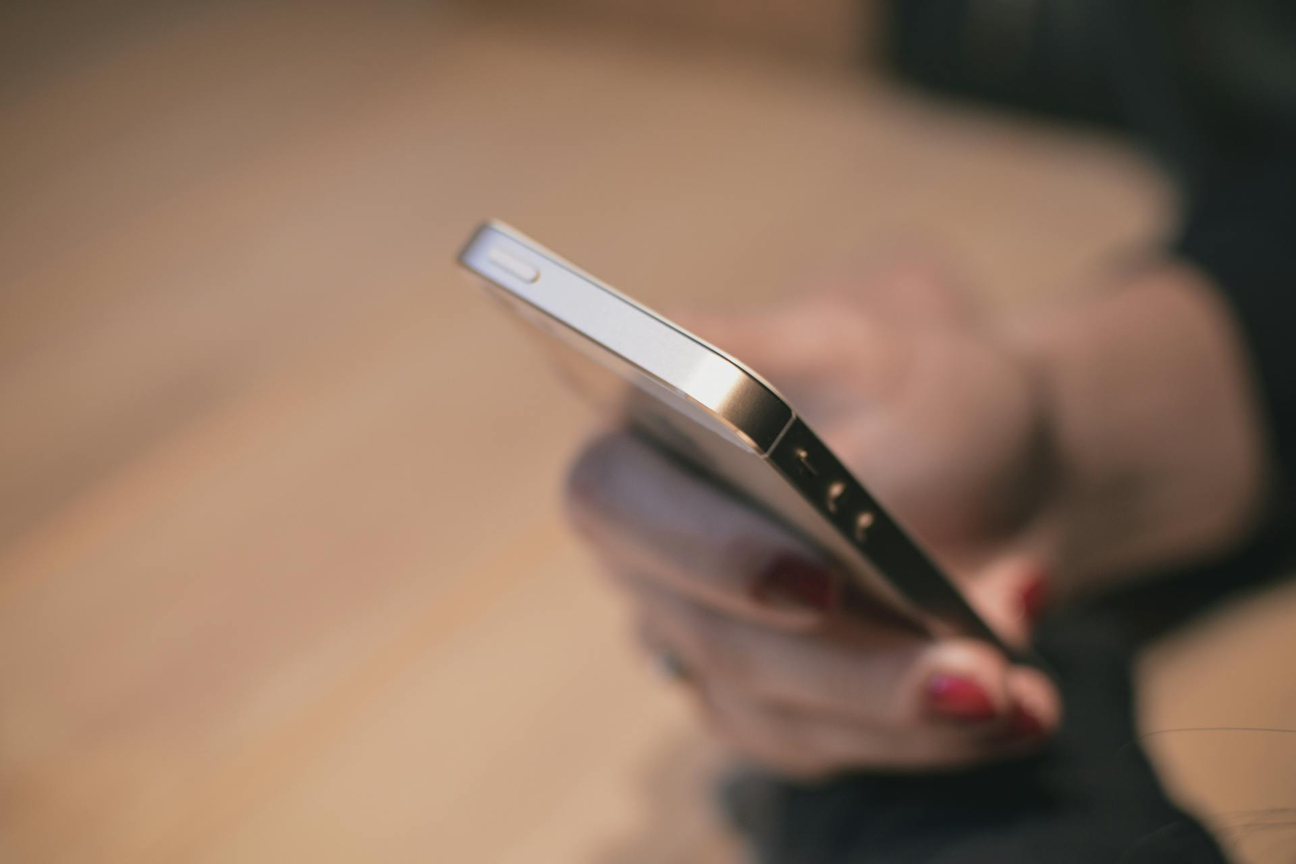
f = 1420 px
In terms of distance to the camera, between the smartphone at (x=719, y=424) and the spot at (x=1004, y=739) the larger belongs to the spot at (x=1004, y=739).
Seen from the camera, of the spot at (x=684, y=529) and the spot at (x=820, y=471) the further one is the spot at (x=684, y=529).
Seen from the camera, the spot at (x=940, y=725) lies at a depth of 24.4 cm.
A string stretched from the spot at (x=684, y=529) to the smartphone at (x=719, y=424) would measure 7.0 cm.
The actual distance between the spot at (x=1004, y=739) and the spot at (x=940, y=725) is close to 1.2 cm.
